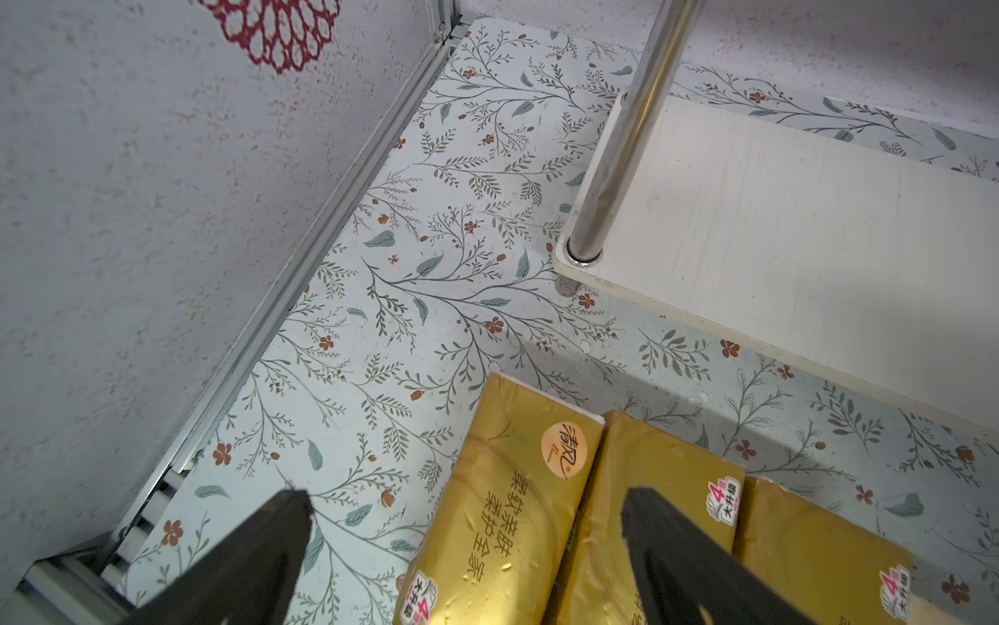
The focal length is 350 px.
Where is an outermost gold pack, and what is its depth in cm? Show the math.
Position in the image: (484, 569)
Endpoints: (441, 496), (564, 546)
Apparent size = √((564 − 441)² + (546 − 496)²) = 133 px
Actual size ≈ 7.7 cm
Distance = focal length × actual size ÷ apparent size = 350 × 7.7 ÷ 133 = 20.3 cm
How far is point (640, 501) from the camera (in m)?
0.090
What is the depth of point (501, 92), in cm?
43.1
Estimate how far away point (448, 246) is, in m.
0.362
